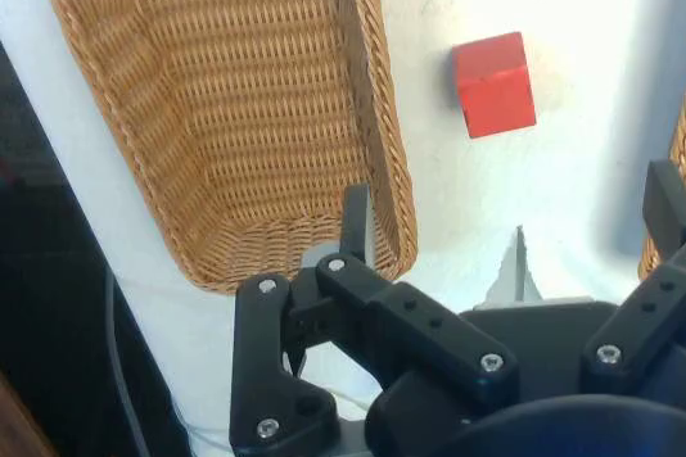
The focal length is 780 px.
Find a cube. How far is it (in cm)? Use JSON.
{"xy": [493, 85], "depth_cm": 52.1}
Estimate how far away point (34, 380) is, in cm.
123.8
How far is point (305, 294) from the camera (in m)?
0.177
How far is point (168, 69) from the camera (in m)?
0.556
